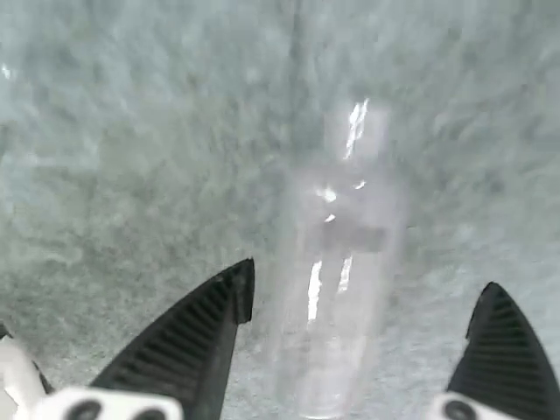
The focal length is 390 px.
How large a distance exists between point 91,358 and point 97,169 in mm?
88

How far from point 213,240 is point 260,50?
0.07 m

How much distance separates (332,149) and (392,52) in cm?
3.9

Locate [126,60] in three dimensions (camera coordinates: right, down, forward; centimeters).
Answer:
(-5.4, -5.0, 13.2)

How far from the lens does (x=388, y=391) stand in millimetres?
199

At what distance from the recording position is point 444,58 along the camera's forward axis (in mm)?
140

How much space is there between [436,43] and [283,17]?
0.175 feet

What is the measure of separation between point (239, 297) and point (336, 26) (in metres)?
0.09

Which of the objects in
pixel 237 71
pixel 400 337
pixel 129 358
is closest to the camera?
pixel 129 358

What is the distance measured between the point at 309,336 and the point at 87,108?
0.13 m

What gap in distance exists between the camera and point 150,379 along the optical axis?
0.269ft

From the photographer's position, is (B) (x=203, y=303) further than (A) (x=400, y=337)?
No

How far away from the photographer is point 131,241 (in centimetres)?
15.7

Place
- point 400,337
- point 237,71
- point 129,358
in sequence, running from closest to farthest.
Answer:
1. point 129,358
2. point 237,71
3. point 400,337

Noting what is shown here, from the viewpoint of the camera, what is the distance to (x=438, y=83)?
0.14 m

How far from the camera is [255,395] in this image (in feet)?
0.63

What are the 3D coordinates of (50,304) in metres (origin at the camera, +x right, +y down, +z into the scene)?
(-0.098, 0.039, 0.164)

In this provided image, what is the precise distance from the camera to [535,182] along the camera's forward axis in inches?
6.37

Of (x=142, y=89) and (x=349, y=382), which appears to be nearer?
(x=142, y=89)

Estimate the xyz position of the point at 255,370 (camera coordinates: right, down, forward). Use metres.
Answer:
(-0.015, 0.075, 0.186)

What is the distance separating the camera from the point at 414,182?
0.16 m

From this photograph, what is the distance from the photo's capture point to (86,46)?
0.425 ft

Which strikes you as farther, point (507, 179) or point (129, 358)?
point (507, 179)
